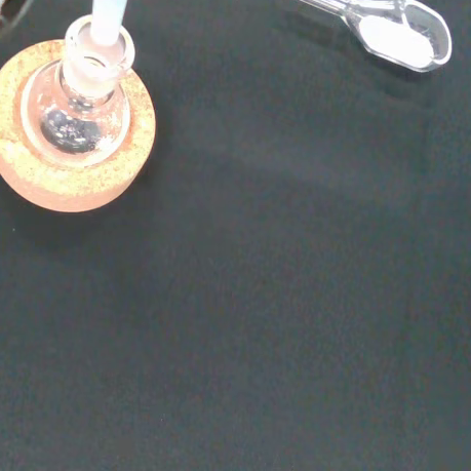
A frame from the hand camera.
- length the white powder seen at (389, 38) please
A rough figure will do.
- About 50 millimetres, I think.
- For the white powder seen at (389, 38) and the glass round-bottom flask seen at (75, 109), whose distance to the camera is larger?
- The white powder, it's more distant.
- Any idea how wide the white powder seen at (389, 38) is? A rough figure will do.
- 21 millimetres or so.
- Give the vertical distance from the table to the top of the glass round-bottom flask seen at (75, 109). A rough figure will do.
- Its top is 88 millimetres up.
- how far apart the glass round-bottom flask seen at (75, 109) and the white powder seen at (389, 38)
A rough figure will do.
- I'd say 214 millimetres.
